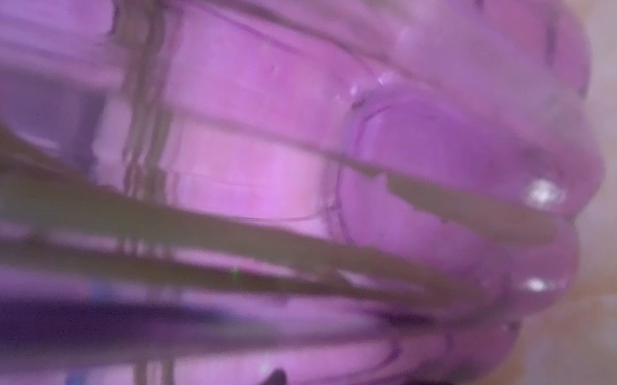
> How far away does the point at (615,374) sit from the point where this was shot, in inches?
roughly 2.6 in
> Range to the point at (589,323), in inches?
roughly 2.8 in
> does the camera sit more than 5 in from the point at (493,383)
Reply YES or NO.
NO
